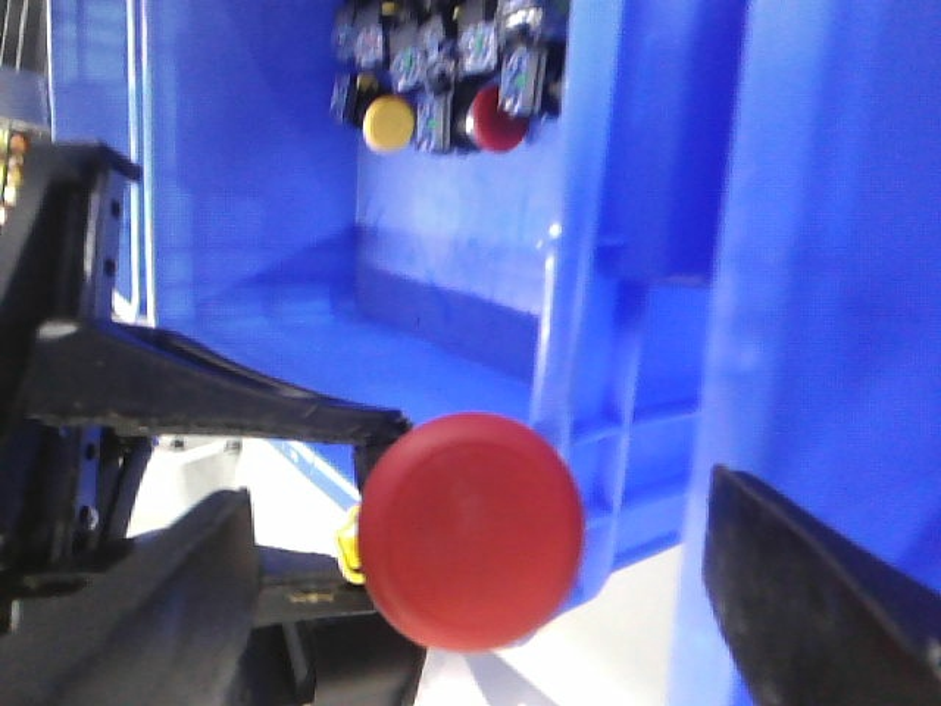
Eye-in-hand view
Query: Is the pointing axis of your fingers within 30 millimetres of the yellow button at x=390, y=116?
Result: Nope.
Query: How much reach is still needed along the approach axis to get level with the yellow button at x=390, y=116 (mm)? Use a full sentence.
Result: The along-axis distance from the fingertips to the yellow button at x=390, y=116 works out to 408 millimetres.
Query: How far from the tips of my gripper is the red button at x=472, y=522 (mm)? Use a full sentence.
Result: Distance from the claw tips to the red button at x=472, y=522 is estimated at 5 millimetres.
